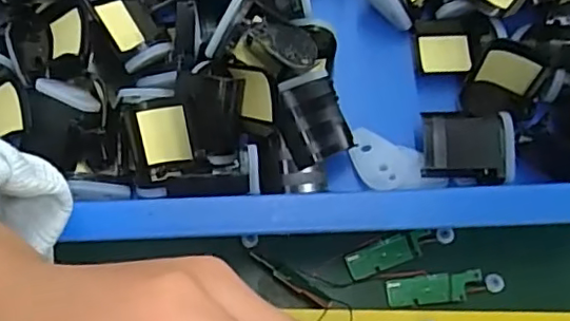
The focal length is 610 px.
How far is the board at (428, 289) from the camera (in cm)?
28.2
